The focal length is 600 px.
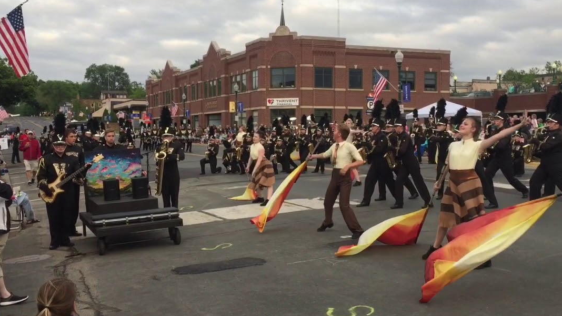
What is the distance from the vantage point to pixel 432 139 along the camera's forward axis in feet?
51.5

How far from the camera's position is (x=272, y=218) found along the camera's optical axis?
36.8 ft

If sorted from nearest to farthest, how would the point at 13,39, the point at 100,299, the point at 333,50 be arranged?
the point at 100,299, the point at 13,39, the point at 333,50

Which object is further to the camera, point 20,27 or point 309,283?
point 20,27

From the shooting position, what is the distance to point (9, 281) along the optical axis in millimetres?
8131

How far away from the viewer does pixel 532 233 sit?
9.73m

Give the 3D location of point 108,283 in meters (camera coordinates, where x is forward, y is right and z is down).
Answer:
(7.71, -2.20, 1.60)

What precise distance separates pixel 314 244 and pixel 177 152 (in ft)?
12.0

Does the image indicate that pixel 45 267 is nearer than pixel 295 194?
Yes

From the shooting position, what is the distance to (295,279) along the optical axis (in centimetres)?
745

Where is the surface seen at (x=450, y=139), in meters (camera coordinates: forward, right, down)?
(16.24, 4.63, -0.50)

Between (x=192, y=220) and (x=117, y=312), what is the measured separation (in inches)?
236

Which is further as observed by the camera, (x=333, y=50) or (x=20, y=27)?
(x=333, y=50)

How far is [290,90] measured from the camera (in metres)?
56.8

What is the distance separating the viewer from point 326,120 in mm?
26936

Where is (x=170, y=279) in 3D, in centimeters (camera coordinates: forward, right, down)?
(772, -141, 156)

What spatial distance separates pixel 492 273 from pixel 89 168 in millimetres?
6897

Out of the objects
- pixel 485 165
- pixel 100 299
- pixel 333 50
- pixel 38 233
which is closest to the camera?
pixel 100 299

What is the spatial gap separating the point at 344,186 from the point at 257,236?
181 centimetres

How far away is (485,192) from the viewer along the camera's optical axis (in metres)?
12.2

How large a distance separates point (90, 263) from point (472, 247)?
218 inches

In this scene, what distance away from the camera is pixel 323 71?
56963 millimetres

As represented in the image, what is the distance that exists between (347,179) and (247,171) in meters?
5.93
